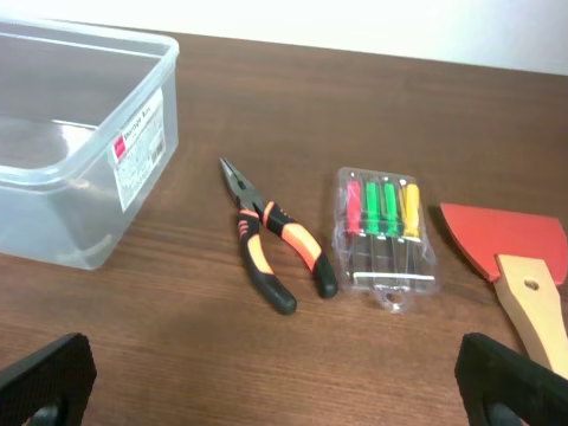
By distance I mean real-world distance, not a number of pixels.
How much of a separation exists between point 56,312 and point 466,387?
0.812ft

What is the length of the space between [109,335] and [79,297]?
3.8 centimetres

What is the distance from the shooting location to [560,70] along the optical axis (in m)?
0.566

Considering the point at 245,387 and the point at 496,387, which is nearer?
the point at 496,387

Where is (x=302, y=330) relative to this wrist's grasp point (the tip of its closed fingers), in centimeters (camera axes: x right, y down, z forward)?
(1.5, 4.3, 15.7)

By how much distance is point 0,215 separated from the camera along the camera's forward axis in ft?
0.739

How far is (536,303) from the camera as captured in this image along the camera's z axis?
0.861ft

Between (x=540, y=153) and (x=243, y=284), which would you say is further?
(x=540, y=153)

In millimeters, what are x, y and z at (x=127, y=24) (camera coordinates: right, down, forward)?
(-243, -293, 584)

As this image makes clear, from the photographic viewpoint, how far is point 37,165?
34.2 centimetres

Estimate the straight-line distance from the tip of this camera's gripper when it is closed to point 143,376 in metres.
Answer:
0.163

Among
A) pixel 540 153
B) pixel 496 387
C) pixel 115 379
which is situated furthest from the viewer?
pixel 540 153

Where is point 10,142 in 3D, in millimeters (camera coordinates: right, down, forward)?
(-267, -69, 362)

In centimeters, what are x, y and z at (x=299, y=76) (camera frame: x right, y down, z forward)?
(2.1, -17.9, 50.1)

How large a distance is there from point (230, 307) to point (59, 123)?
0.918ft

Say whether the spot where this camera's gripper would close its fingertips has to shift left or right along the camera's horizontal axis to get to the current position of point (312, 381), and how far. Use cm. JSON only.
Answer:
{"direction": "right", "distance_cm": 2.1}

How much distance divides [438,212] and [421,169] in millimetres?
58

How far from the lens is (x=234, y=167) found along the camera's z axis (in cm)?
36.3

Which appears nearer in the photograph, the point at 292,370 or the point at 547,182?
the point at 292,370

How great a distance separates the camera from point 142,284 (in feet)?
0.872

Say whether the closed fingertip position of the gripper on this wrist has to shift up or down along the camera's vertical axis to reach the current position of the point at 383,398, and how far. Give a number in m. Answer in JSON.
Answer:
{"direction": "down", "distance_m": 0.074}

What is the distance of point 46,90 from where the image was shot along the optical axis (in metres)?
0.365

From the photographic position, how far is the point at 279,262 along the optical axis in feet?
0.949

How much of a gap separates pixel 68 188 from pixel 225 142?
0.200m

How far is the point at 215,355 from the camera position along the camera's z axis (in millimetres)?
235

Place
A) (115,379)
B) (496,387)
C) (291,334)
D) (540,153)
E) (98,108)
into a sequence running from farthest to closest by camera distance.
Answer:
(540,153)
(98,108)
(291,334)
(115,379)
(496,387)

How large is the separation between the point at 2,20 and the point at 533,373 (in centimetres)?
43.5
